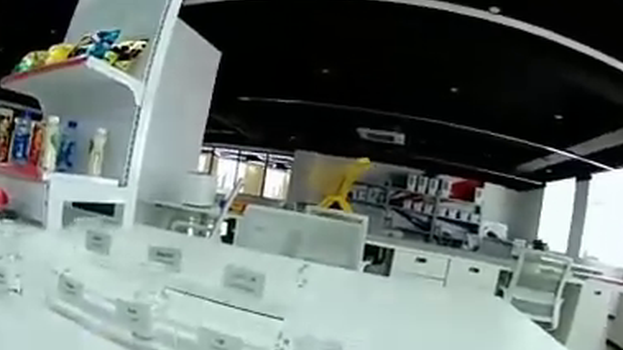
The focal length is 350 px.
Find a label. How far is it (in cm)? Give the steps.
Position in the image: (240, 280)
Edges: (224, 275), (264, 285)
Size in the image = sqrt((264 - 224)^2 + (285 - 275)^2) = 41 px
Physical size ≈ 4.7 cm
Depth = focal length * physical size / size in the image = 350 * 4.7 / 41 = 40.1 cm
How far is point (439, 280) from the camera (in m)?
2.207
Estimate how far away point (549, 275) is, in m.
1.903
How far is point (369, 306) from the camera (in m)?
0.715
